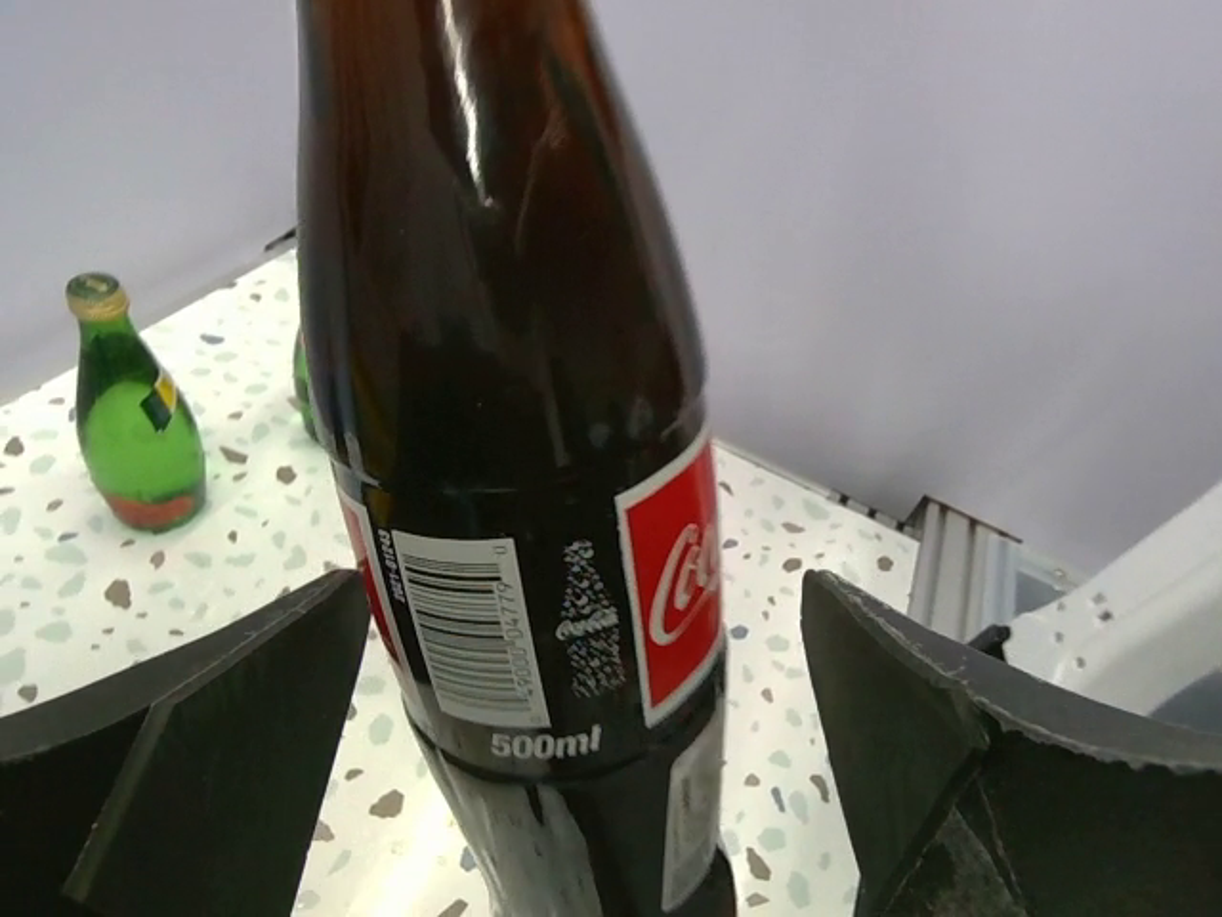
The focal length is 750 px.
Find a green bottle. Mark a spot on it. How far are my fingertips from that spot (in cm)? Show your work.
Where the fingertips would meet: pixel (581, 587), depth: about 14.8 cm
Green bottle: pixel (134, 411), depth: about 45.3 cm
Ahead = object depth - fingertip depth = 45.3 - 14.8 = 30.5 cm
Right of the fingertips: about -29.2 cm
Down from the fingertips: about -5.7 cm
Total distance = sqrt(ahead^2 + right^2 + down^2) = sqrt(30.5^2 + (-29.2)^2 + (-5.7)^2) = 42.6 cm
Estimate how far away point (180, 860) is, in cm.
8.4
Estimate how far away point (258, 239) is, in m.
0.784
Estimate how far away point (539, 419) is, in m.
0.094
